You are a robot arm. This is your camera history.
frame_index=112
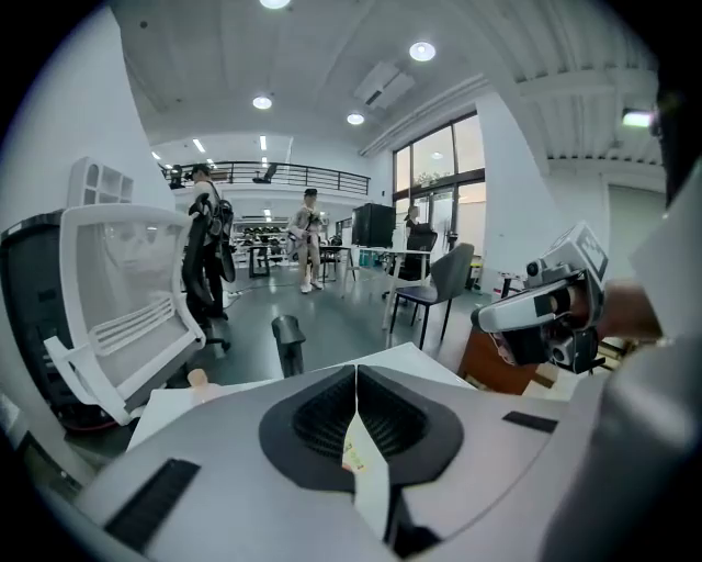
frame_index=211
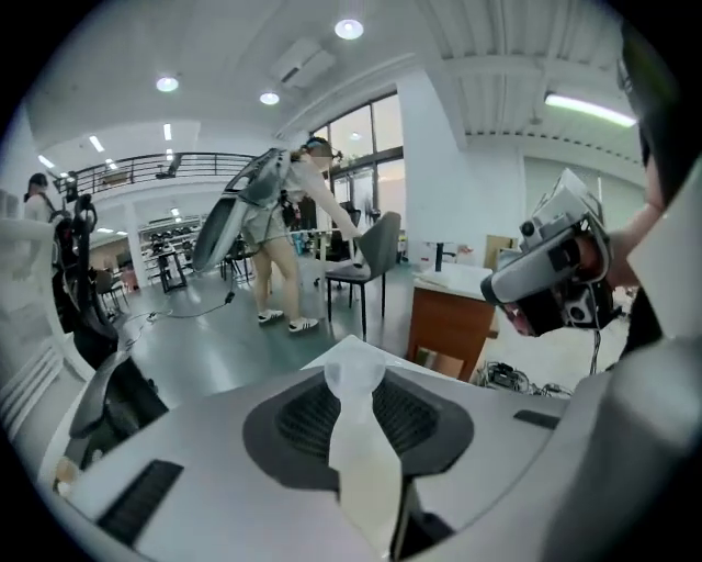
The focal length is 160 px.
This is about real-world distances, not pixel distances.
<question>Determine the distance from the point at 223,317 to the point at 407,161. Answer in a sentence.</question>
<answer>A straight line from the point at 223,317 to the point at 407,161 would be 13.8ft long.</answer>
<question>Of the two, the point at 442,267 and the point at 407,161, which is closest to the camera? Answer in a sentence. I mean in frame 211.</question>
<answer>Of the point at 442,267 and the point at 407,161, the lower depth value goes to the point at 442,267.</answer>
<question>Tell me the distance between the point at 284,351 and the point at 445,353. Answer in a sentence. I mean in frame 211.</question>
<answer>Between the point at 284,351 and the point at 445,353, the distance is 3.3ft.</answer>
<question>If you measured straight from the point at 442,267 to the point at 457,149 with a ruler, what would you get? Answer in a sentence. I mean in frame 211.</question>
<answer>The vector from the point at 442,267 to the point at 457,149 has a length of 10.2ft.</answer>
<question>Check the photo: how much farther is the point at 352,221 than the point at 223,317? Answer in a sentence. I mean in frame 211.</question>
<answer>Subtracting the depth of the point at 223,317 from that of the point at 352,221 gives 2.5ft.</answer>
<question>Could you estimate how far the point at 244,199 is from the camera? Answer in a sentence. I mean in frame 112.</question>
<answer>From where the picture was taken, the point at 244,199 is about 14.5ft away.</answer>
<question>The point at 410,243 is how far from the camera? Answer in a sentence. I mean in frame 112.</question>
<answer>From where the picture was taken, the point at 410,243 is about 8.3ft away.</answer>
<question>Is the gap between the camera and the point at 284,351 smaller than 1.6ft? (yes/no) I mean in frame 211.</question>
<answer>No.</answer>
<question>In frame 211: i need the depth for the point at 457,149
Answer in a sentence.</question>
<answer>Along the camera's viewing axis, the point at 457,149 is 7.8ft out.</answer>
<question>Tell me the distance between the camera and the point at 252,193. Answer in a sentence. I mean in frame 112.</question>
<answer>Looking through the camera, the point at 252,193 is about 14.5ft away.</answer>
